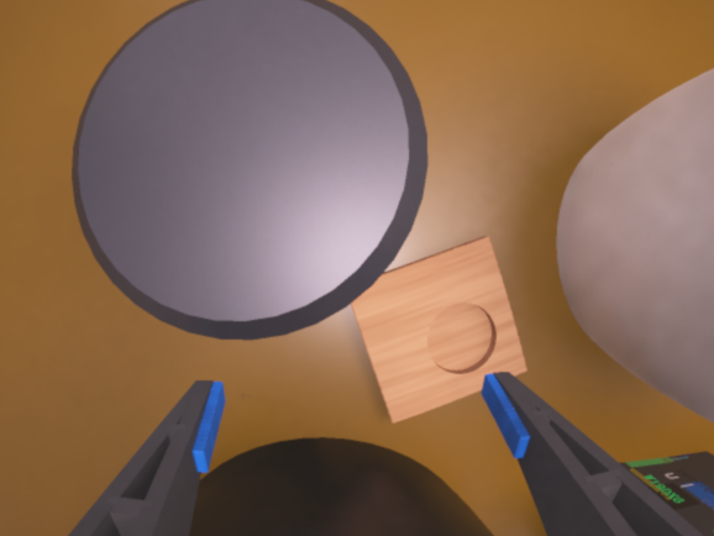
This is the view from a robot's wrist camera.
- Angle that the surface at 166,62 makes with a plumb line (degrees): 90
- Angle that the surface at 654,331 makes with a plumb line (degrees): 2
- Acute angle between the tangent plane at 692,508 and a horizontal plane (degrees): 90
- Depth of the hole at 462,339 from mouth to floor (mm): 6
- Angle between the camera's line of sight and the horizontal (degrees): 86
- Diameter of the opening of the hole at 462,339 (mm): 31
